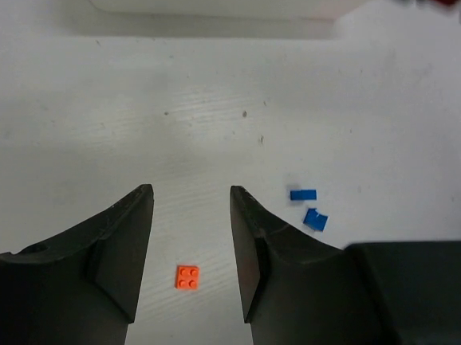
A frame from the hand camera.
Input: Which object has the smaller distance to the gripper's fingertips, the tiny blue lego at x=297, y=194 or the orange lego at x=187, y=277?
Output: The orange lego.
Input: To reach the orange lego at x=187, y=277, which way would the square blue lego at x=314, y=221 need to slide across the image, right or left?
Output: Left.
Input: Moving the gripper 2 centimeters ahead, are its fingertips left short of the square blue lego at x=314, y=221? Answer yes or no.
Output: Yes.
